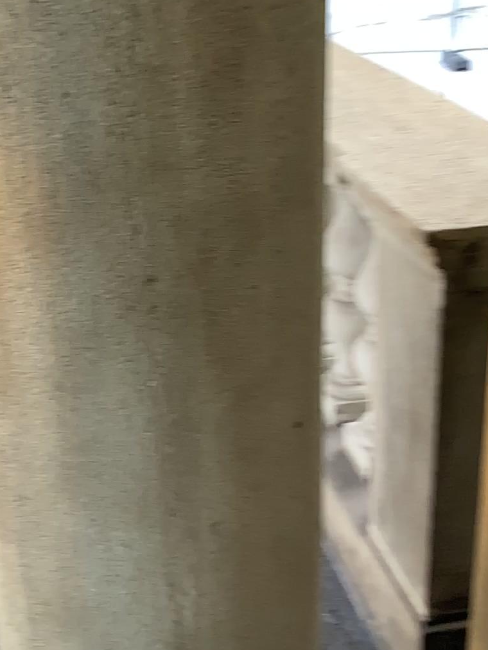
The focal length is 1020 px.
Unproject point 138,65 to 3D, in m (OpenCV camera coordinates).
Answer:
(-0.09, -0.22, 0.86)

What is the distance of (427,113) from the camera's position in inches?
78.9

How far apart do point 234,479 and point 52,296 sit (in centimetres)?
28

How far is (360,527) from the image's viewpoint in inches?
86.7

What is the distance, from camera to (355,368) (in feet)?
7.67

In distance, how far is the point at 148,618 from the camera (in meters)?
1.12

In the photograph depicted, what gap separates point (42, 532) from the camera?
110 cm

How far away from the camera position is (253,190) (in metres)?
0.95

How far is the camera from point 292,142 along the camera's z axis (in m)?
0.98

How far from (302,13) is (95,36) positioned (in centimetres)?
21

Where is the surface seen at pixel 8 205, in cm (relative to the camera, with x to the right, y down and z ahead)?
(-22, -11, 93)

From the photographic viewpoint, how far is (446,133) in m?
1.90

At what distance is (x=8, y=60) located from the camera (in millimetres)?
867

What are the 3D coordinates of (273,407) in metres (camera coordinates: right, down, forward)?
(0.03, 0.08, 1.08)
